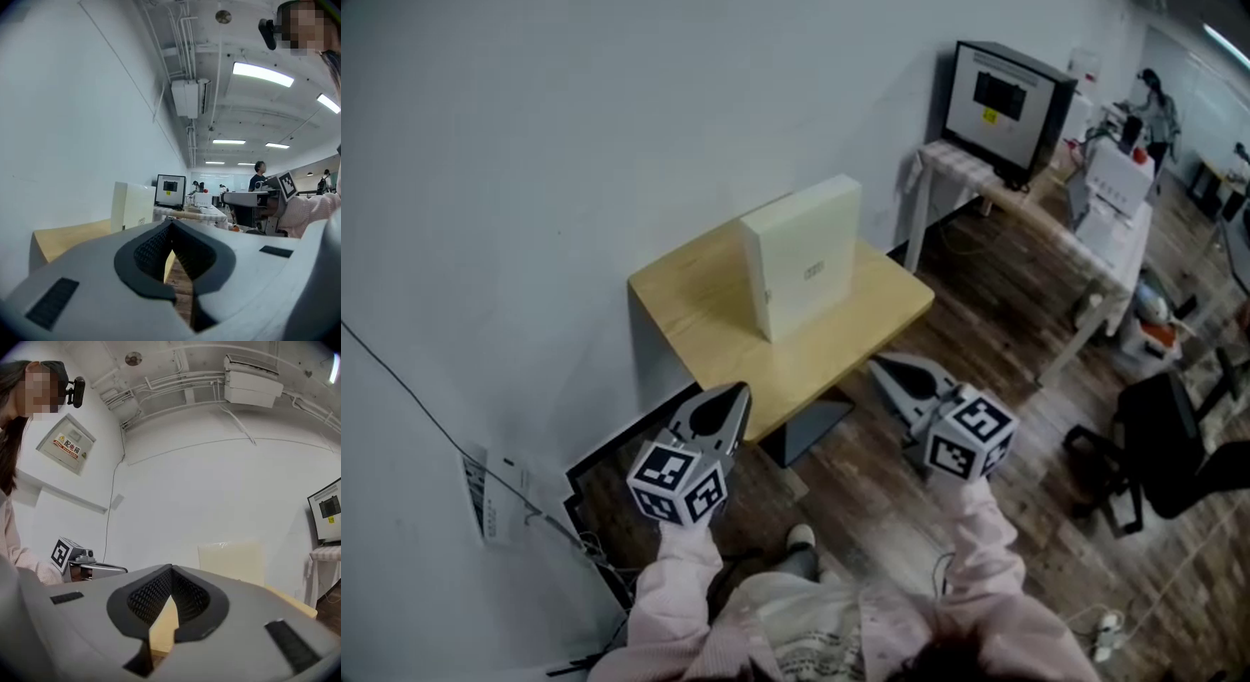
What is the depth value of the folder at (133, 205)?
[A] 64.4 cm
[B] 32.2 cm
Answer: [B] 32.2 cm
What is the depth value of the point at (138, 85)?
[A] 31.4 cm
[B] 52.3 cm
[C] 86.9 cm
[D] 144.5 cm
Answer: [C] 86.9 cm
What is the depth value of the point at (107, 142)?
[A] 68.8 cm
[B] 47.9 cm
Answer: [A] 68.8 cm
